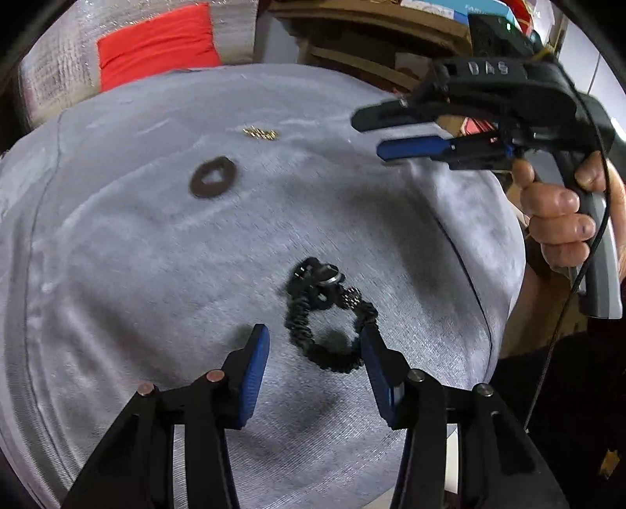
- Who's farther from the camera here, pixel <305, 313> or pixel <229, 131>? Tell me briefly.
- Comparing pixel <305, 313> with pixel <229, 131>, the object at greater depth is pixel <229, 131>.
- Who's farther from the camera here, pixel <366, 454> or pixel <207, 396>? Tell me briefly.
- Comparing pixel <366, 454> with pixel <207, 396>, the object at greater depth is pixel <366, 454>.
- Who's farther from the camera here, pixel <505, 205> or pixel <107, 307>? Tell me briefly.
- Comparing pixel <505, 205> with pixel <107, 307>, the object at greater depth is pixel <505, 205>.
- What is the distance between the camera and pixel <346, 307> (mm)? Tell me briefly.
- Measured from the camera, pixel <346, 307> is 145 millimetres away.
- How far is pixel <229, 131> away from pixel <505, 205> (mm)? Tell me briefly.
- The straight-line distance between pixel <229, 131> and pixel <505, 205> is 383 millimetres.
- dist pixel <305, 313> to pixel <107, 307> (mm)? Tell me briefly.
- The real-world distance between pixel <305, 313> and pixel <107, 307> is approximately 141 millimetres.
